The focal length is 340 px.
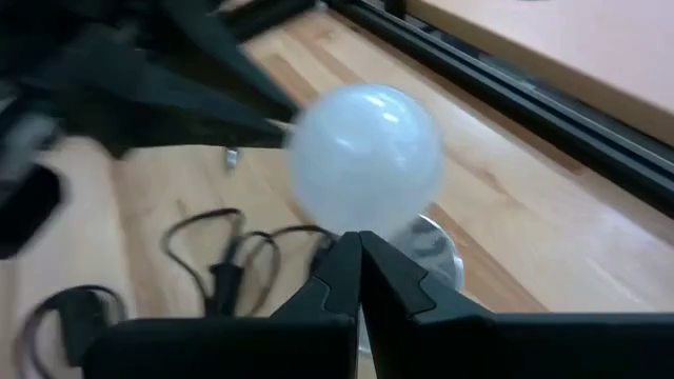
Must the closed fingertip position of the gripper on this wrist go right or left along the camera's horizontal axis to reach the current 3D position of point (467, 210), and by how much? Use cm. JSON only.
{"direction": "right", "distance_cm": 8.4}

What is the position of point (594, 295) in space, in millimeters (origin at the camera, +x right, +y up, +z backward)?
(151, -62, -199)

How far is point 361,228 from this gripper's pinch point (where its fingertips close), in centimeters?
1.5

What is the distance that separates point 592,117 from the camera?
0.944 feet

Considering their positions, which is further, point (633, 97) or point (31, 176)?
point (633, 97)

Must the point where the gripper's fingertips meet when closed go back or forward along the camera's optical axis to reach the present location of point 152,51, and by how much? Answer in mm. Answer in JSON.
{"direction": "forward", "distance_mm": 39}

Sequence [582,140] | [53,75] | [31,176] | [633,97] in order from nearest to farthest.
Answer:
[53,75]
[31,176]
[582,140]
[633,97]

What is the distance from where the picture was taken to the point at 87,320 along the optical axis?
0.246 meters

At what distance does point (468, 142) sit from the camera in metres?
0.285

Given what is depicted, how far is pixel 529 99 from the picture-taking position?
0.904 feet

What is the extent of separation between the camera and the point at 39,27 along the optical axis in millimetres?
121

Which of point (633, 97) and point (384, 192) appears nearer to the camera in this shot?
point (384, 192)

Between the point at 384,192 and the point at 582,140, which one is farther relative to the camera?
the point at 582,140

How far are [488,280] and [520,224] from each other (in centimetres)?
4.8

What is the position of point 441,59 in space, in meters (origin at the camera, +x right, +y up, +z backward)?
(0.102, 0.125, -0.331)

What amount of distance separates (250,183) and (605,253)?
0.267m

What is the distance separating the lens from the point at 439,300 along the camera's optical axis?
64 mm

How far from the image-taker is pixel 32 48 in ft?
0.386

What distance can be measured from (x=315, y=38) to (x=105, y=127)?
351mm

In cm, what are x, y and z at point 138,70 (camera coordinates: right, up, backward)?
(-7.2, 4.3, -12.4)

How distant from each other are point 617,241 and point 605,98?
0.139m

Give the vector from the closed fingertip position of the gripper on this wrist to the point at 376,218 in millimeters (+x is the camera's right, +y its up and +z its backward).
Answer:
(4, 8, -11)

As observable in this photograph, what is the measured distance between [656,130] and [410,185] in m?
0.270

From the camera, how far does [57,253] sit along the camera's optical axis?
0.306 m

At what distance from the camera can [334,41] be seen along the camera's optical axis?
1.380 ft

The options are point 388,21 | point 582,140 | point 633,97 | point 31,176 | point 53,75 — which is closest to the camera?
point 53,75

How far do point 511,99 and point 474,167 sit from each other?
0.219ft
